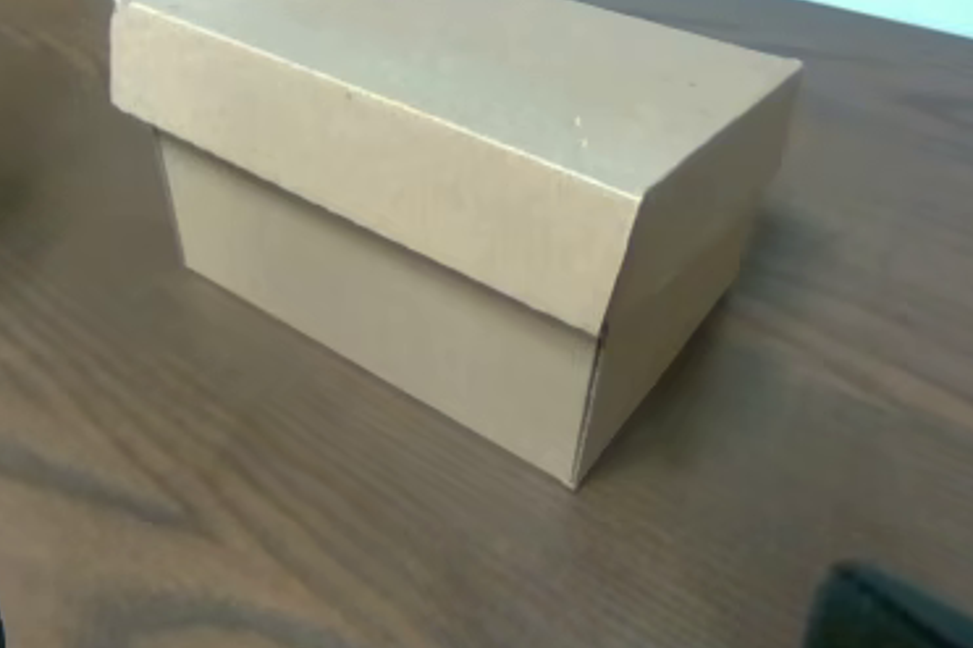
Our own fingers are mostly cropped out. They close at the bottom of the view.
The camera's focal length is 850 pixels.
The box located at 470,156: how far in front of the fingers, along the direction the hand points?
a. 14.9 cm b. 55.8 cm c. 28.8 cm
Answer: a
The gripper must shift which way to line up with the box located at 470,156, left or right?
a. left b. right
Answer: b
